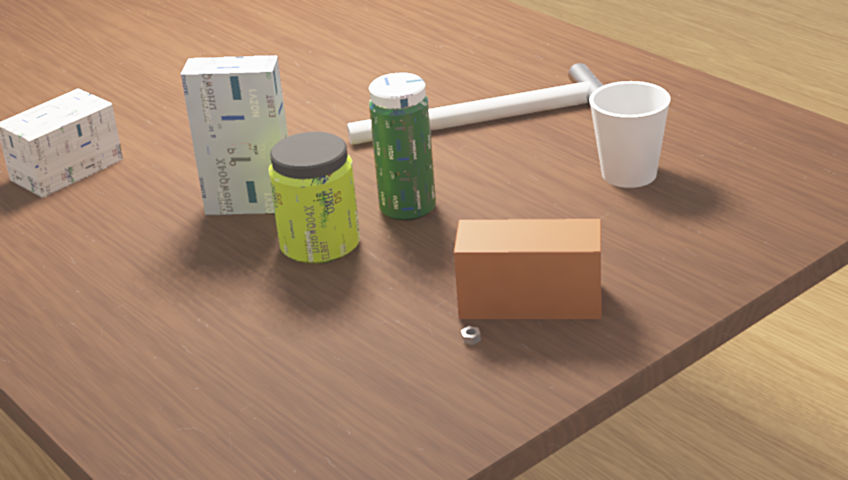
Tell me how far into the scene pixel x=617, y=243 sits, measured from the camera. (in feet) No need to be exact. 5 feet
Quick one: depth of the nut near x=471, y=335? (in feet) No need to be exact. 4 feet
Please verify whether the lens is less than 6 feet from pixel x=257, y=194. yes
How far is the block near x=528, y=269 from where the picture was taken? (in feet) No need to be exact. 4 feet
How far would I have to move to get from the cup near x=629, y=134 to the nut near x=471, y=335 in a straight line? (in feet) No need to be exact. 1 foot
